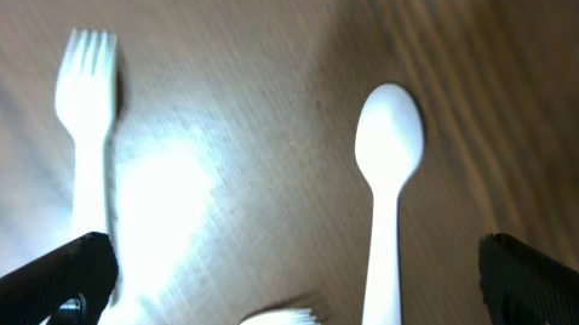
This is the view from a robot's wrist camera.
What's the approach-axis offset to the white spoon at pixel (390,129) from the fingertips? Roughly 104 millimetres.
With a tolerance of 20 millimetres, is the gripper pointed at the white spoon at pixel (390,129)? No
